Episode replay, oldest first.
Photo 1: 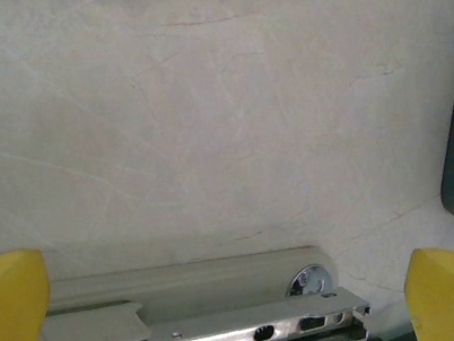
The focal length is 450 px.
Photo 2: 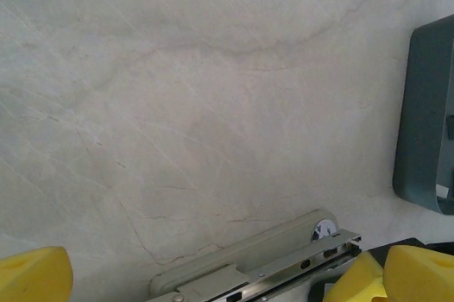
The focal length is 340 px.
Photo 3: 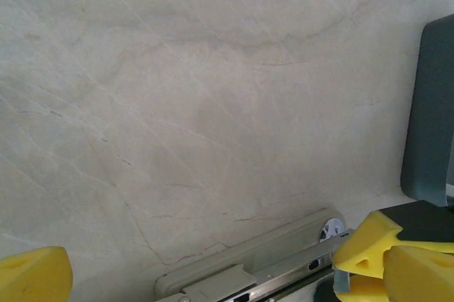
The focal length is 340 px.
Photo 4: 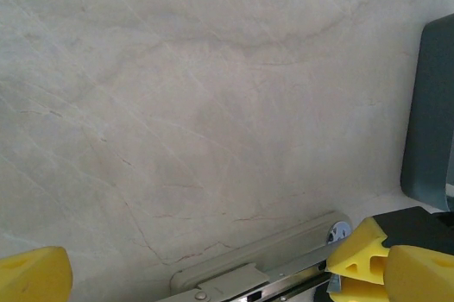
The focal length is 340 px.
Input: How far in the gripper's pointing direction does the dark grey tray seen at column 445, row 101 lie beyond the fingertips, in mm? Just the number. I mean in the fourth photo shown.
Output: 202
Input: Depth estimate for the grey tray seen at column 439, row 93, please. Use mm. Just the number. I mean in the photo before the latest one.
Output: 292
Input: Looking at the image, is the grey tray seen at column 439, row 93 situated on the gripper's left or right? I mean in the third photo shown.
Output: right
